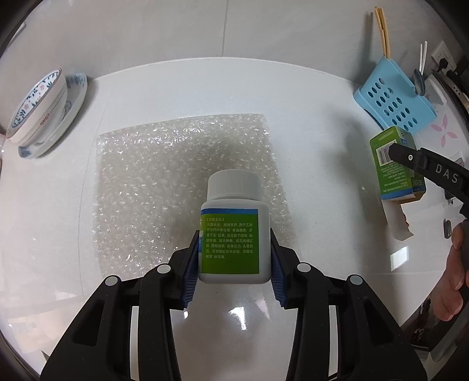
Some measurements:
What does the white pill bottle measure across in cm? Roughly is fine. Number only.
4
So how far away from us is the bubble-wrap sheet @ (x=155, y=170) in this picture in cm? Roughly is fine. Number only.
19
Depth of the white pill bottle from the viewer in cm? Roughly is fine. Number only.
10
